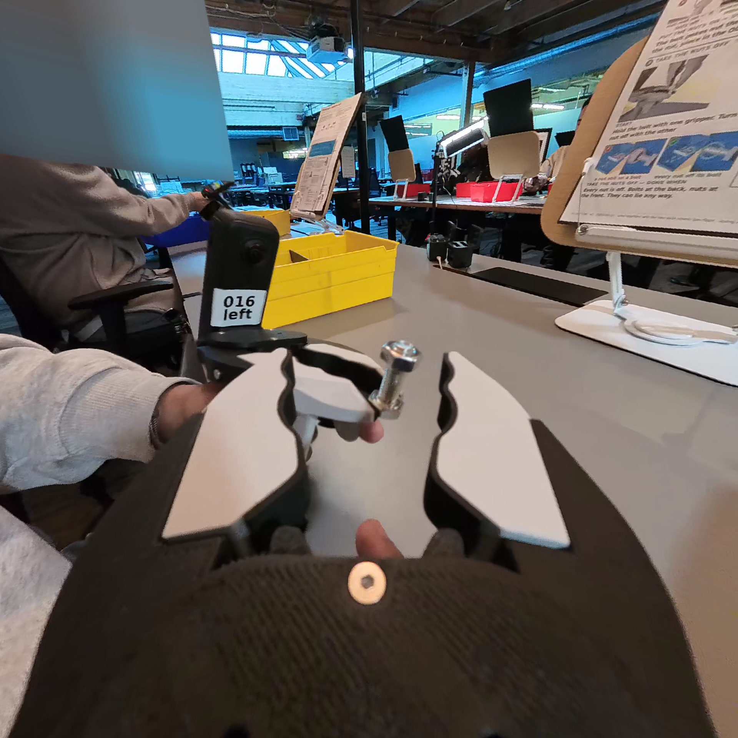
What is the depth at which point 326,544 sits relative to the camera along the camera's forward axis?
0.214 metres

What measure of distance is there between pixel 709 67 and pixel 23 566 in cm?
72.7

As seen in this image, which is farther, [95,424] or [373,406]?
[95,424]

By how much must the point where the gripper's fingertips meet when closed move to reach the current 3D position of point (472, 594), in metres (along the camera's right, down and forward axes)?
(0.017, 0.043, -0.096)

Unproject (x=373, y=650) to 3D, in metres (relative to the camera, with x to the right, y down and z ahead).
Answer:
(0.001, 0.039, 0.043)

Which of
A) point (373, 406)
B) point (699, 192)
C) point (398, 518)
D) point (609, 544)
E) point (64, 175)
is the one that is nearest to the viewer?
point (609, 544)

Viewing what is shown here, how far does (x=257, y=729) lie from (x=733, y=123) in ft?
1.736

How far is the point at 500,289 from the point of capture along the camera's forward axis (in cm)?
63.3

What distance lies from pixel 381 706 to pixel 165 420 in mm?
259

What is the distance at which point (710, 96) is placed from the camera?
0.312 meters

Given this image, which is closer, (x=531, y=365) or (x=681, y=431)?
(x=681, y=431)

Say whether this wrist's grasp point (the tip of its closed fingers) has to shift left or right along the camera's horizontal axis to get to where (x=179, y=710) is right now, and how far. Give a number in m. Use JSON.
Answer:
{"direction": "left", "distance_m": 0.023}

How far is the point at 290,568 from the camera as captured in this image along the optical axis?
52 mm

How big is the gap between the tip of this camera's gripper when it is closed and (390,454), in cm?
15.8

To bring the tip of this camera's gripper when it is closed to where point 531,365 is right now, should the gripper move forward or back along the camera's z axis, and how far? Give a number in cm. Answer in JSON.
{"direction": "forward", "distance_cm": 24.3}

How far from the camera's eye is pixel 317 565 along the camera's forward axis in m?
0.053

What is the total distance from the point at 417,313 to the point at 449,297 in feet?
0.337

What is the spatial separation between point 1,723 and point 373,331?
1.489 feet

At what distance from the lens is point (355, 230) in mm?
4047

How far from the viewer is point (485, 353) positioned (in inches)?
16.50

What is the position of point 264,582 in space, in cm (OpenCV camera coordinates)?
(-1.7, 3.5, 5.0)

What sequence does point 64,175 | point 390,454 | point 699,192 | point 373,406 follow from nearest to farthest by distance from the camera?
point 373,406
point 390,454
point 699,192
point 64,175

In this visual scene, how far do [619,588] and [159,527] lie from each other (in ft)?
0.282

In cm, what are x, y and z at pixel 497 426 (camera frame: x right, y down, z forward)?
(3.7, 1.7, 8.9)

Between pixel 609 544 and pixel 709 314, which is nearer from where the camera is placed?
pixel 609 544

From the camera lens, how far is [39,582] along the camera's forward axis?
0.659ft

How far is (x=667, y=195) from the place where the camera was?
0.332 metres
